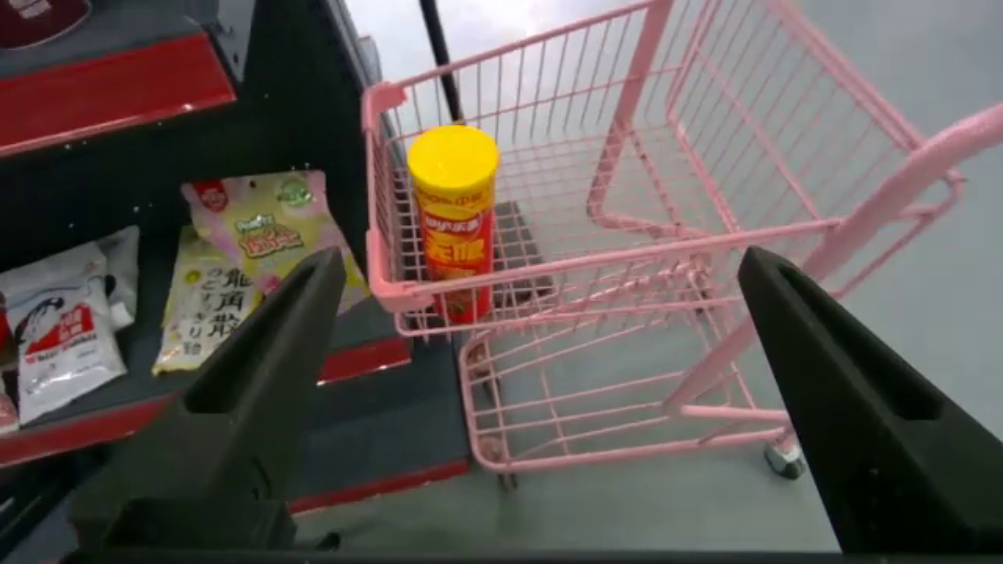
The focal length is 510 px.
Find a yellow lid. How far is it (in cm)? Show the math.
Location: (455, 151)
Endpoints: (410, 150), (495, 167)
Apparent span = sqrt((495 - 410)**2 + (167 - 150)**2) = 87 px
Actual span ~ 6.7 cm
Distance = focal length * actual span / apparent span = 510 * 6.7 / 87 = 39.3 cm
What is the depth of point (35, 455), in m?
0.678
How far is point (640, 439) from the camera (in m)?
1.022
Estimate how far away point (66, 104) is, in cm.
32.4
